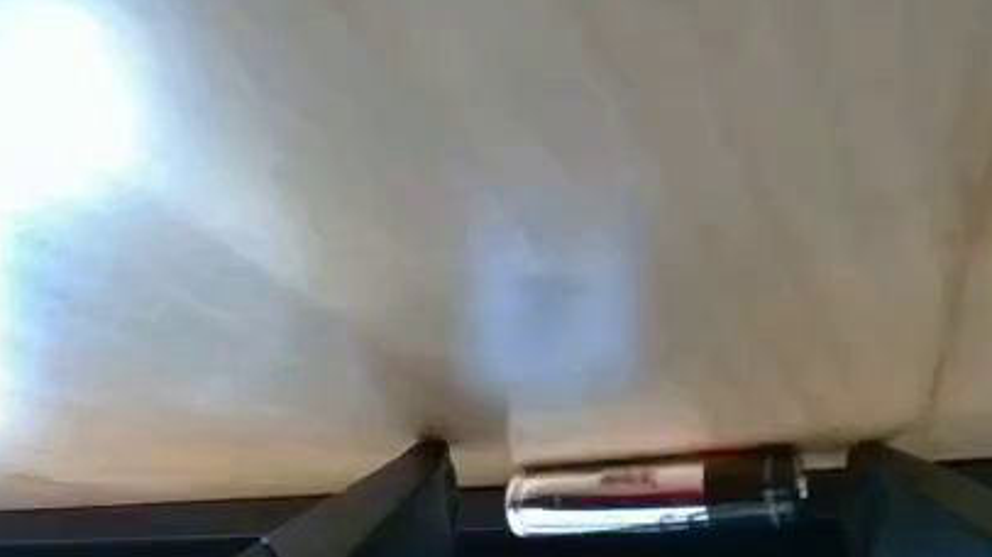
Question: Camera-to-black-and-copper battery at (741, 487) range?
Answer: about 10.7 centimetres

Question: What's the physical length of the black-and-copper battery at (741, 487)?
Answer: about 4.2 centimetres

